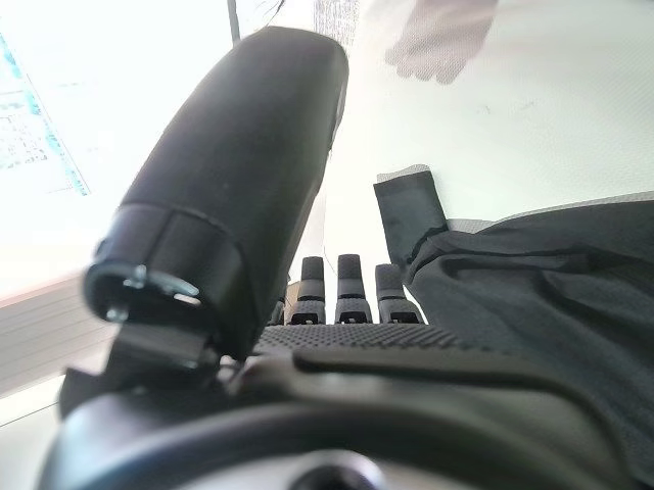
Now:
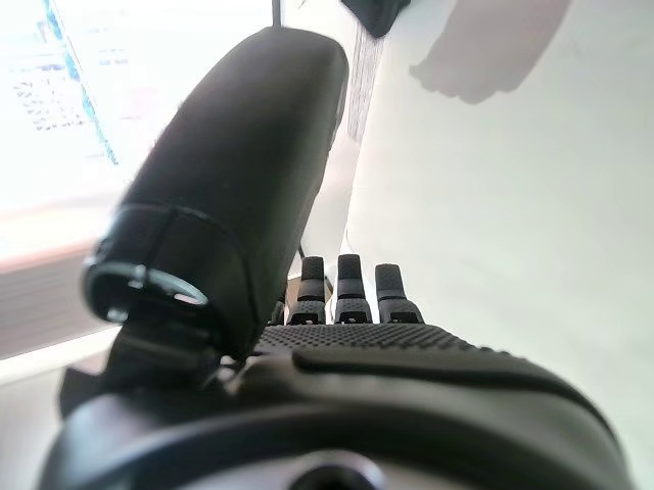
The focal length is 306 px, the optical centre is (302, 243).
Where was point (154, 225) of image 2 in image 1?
on the gripper
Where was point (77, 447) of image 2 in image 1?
on the gripper
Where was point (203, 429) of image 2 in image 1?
on the gripper
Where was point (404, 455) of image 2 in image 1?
on the gripper
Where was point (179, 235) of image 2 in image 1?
on the gripper
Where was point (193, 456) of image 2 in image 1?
on the gripper
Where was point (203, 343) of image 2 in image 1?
on the gripper
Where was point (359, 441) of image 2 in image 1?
on the gripper
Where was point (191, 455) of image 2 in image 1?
on the gripper
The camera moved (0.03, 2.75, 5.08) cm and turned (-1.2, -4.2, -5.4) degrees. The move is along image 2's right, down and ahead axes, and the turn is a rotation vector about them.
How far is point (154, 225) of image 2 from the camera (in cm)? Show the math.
Same point in image 1: it moves with the camera, so can't triangulate
Estimated depth ≈ 5.0 cm
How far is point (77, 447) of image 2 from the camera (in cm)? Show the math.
Same point in image 1: it moves with the camera, so can't triangulate
Estimated depth ≈ 4.9 cm
